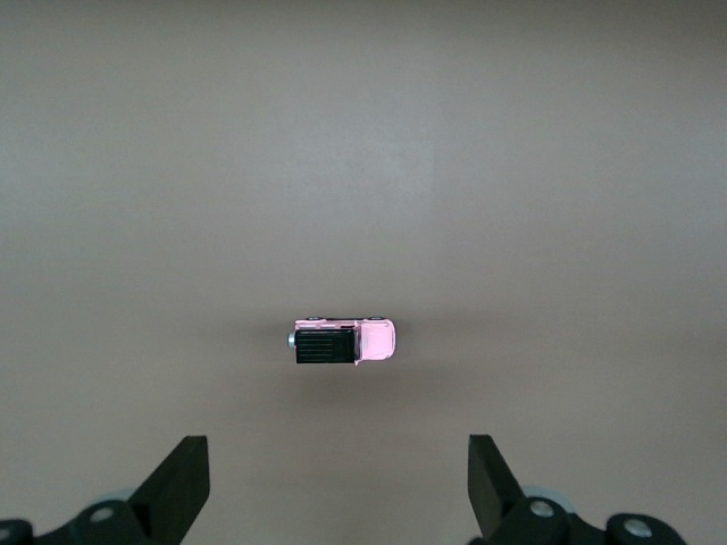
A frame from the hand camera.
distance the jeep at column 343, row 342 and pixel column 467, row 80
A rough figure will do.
around 353 mm

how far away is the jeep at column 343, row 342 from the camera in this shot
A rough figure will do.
around 525 mm

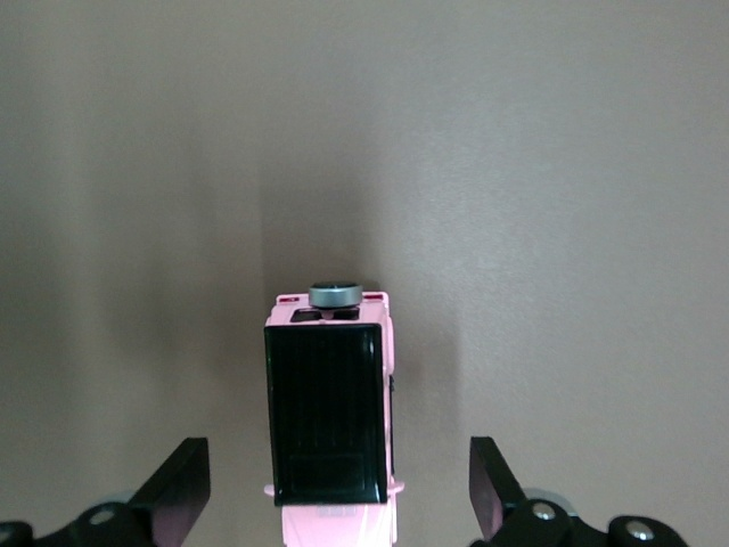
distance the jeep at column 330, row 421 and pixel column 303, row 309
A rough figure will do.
around 43 mm

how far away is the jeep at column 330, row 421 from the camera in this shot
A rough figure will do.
around 160 mm

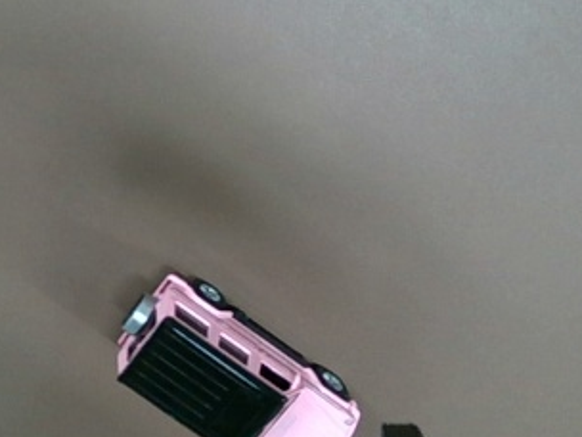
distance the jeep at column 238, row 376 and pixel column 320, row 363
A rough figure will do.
around 68 mm

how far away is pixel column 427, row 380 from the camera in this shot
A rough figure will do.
around 407 mm

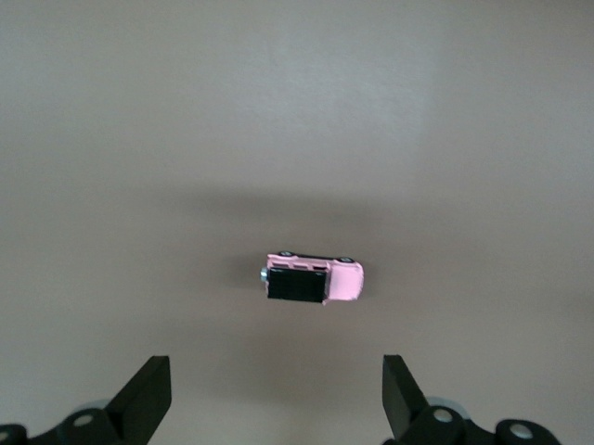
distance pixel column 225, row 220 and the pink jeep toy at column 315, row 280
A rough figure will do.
around 143 mm

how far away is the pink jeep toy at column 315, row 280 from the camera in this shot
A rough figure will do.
around 438 mm

